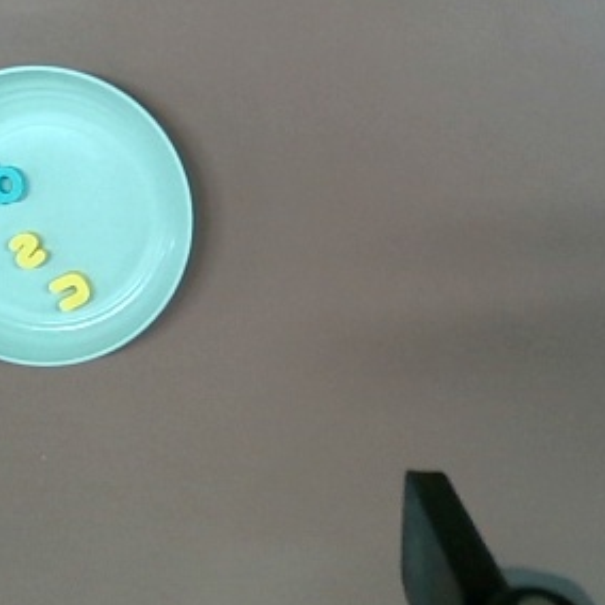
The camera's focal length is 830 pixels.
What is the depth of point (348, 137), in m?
0.554
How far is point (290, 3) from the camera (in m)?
0.541
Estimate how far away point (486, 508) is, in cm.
59.3
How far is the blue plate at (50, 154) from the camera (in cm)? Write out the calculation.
Real span ~ 19.9 cm
Opposite edges: (41, 67), (41, 365)
Span in the image = 365 - 67 = 298 px
Distance = focal length * real span / span in the image = 830 * 19.9 / 298 = 55.4 cm
